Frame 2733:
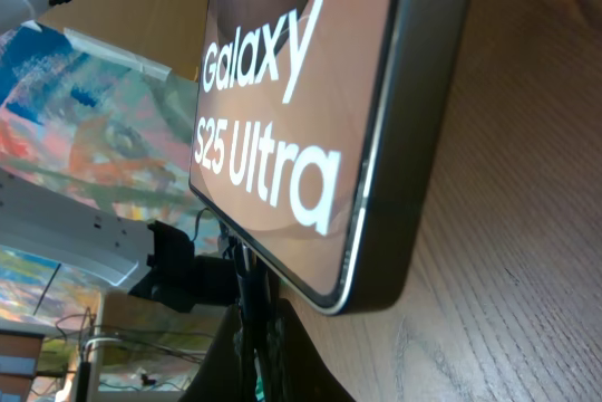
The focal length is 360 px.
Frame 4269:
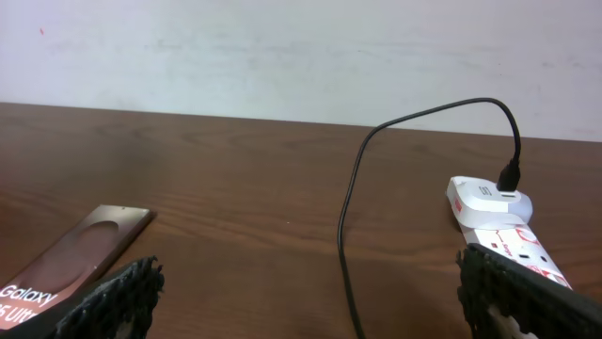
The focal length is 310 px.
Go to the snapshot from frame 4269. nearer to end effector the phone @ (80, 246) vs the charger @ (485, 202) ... the charger
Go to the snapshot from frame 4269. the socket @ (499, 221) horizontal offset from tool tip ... right: 20.1 centimetres
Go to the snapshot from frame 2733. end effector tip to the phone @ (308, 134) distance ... 6.4 centimetres
